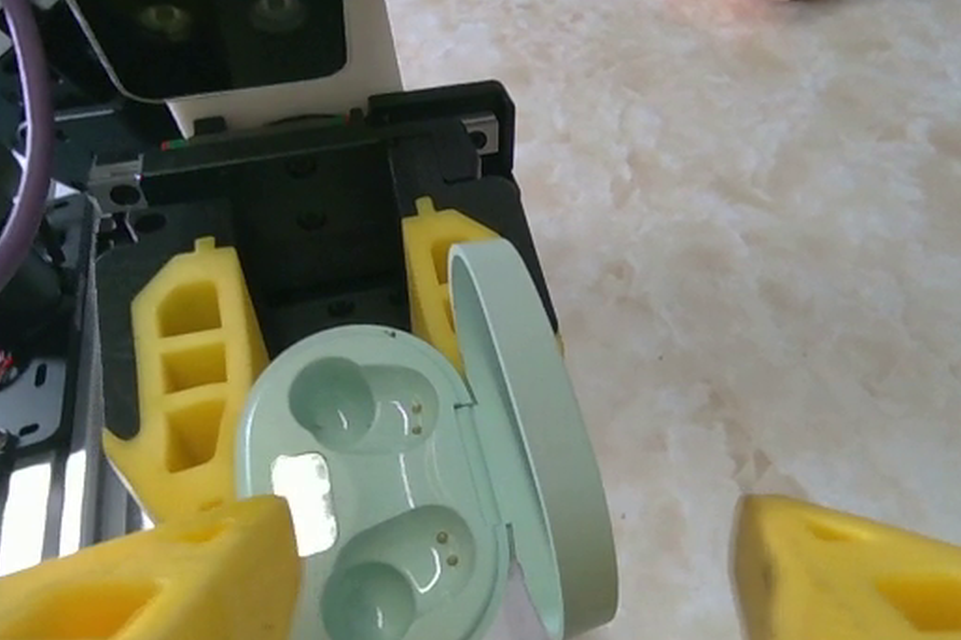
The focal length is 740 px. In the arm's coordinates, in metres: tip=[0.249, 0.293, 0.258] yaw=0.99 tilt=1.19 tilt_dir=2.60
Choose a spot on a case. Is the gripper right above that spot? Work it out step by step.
Case: at (420, 476)
Where the gripper would land: (518, 533)
Gap right in the picture ≈ -0.017 m
Gap up in the picture ≈ 0.016 m
Picture right, in the arm's axes = (cos(yaw), sin(yaw)) = (cos(0.99), sin(0.99)) = (0.549, 0.836)
Picture up, in the arm's axes = (-sin(yaw), cos(yaw)) = (-0.836, 0.549)
Move = gap right × picture right + gap up × picture up = -0.017 × (0.549, 0.836) + 0.016 × (-0.836, 0.549) = (-0.023, -0.005) m
New position = tip + move = (0.249, 0.293) + (-0.023, -0.005) = (0.226, 0.288) m
Distance to move = √((-0.023)² + (-0.005)²) = 0.024 m
Lined up (within 0.02 m)? 0.024 ≥ 0.02, so no
